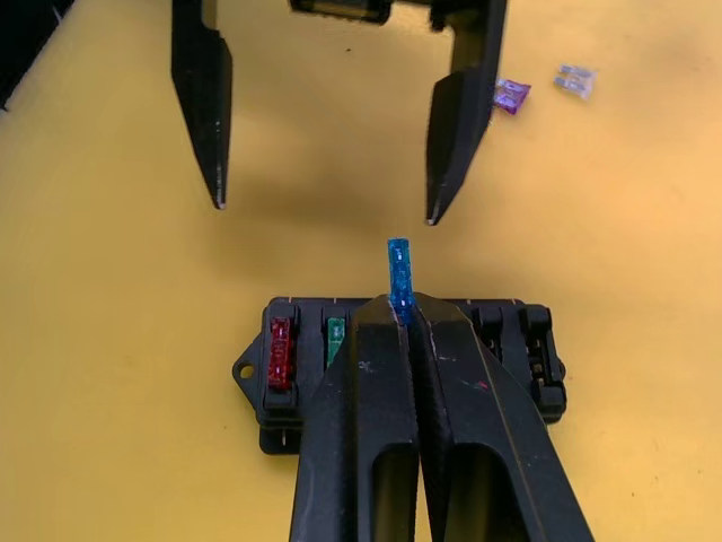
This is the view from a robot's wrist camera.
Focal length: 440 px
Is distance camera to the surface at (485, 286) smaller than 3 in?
no
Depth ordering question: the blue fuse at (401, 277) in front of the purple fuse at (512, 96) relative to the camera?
yes
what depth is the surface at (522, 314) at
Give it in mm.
The depth is 140 mm.
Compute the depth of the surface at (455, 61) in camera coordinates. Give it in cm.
It's 14.0 cm away.
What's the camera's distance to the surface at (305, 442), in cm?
I'd estimate 6.1 cm.
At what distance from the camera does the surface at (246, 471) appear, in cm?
13.6 cm, roughly.
